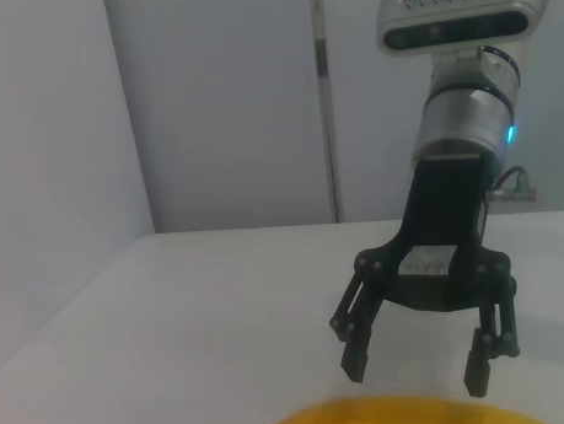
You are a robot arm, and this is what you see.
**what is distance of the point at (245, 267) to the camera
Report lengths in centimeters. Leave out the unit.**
77.6

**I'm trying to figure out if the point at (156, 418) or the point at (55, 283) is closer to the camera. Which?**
point at (156, 418)

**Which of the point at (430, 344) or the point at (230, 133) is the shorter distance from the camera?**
point at (430, 344)

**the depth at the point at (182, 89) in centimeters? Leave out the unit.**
92.9

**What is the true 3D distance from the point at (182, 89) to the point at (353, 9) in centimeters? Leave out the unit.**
23.1

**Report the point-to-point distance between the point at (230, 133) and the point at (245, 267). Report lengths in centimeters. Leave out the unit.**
22.3

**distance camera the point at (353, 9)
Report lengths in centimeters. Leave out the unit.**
84.3

